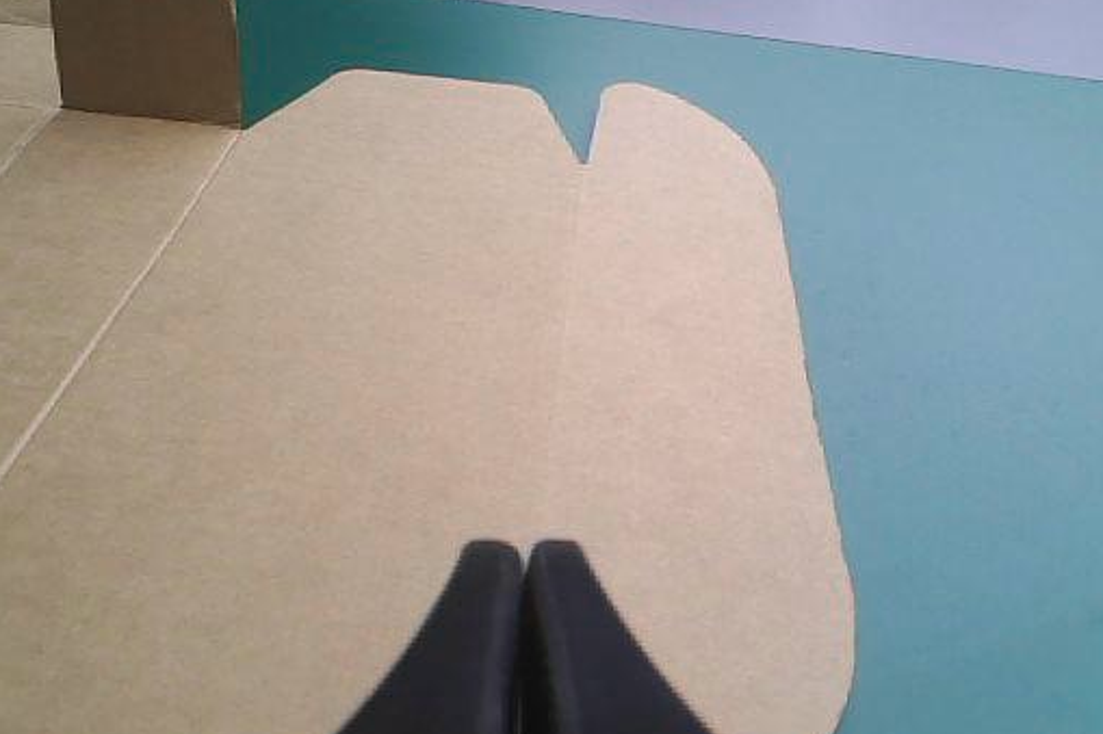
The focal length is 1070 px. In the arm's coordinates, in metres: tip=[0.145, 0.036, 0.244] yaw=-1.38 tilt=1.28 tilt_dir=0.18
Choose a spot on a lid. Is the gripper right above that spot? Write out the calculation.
Lid: pixel (386, 364)
Going straight down, the gripper lands: below the picture
Error right in the picture ≈ -0.040 m
Error up in the picture ≈ 0.244 m
Picture right, in the arm's axes = (cos(yaw), sin(yaw)) = (cos(-1.38), sin(-1.38)) = (0.190, -0.982)
Picture up, in the arm's axes = (-sin(yaw), cos(yaw)) = (0.982, 0.190)
Move = error right × picture right + error up × picture up = -0.040 × (0.190, -0.982) + 0.244 × (0.982, 0.190) = (0.232, 0.086) m
New position = tip + move = (0.145, 0.036) + (0.232, 0.086) = (0.377, 0.122) m
Distance to move = √(0.232² + 0.086²) = 0.247 m
Lined up (within 0.02 m)? 0.247 ≥ 0.02, so no
